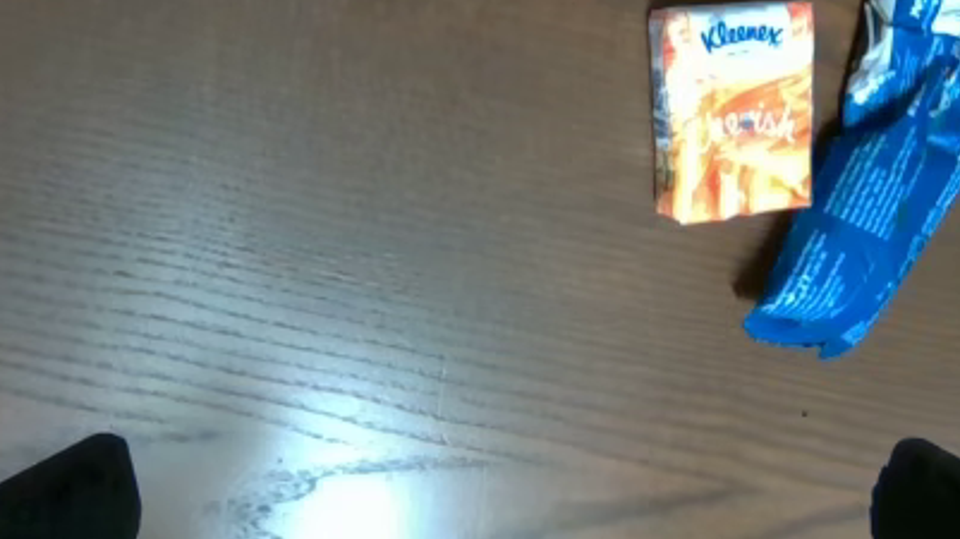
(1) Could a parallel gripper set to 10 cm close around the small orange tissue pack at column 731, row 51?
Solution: yep
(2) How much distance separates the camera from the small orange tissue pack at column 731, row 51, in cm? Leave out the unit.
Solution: 26.1
